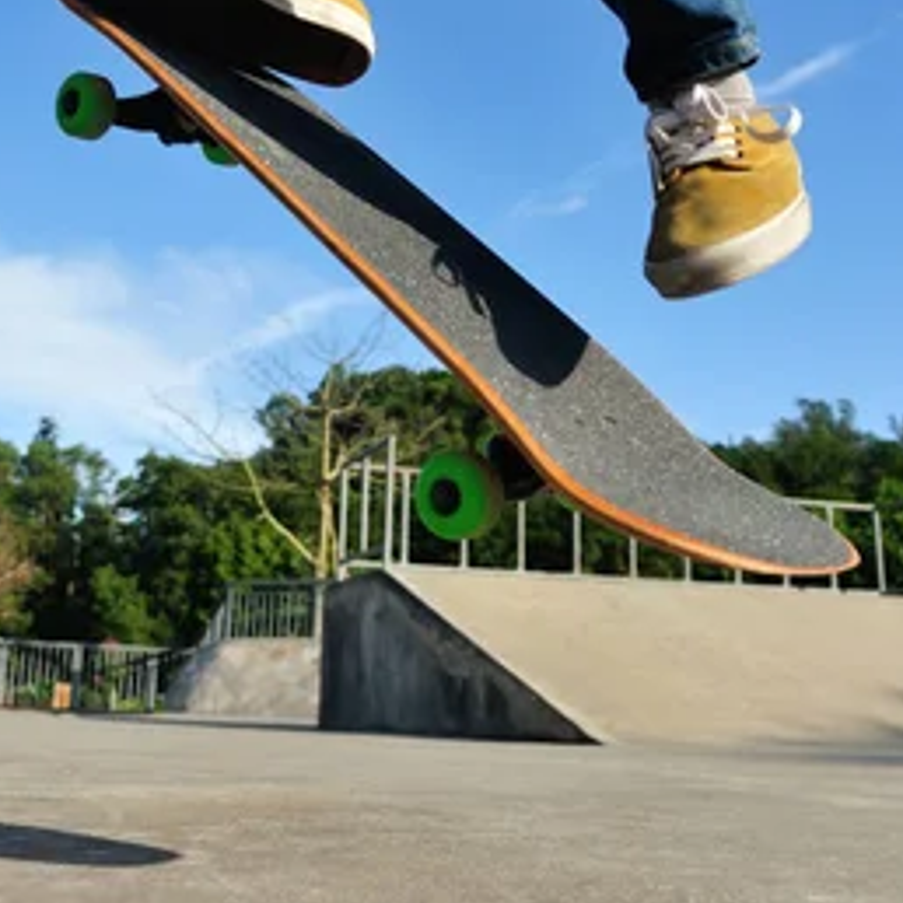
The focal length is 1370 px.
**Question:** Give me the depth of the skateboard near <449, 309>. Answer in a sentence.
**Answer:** Its depth is about 97.1 centimeters.

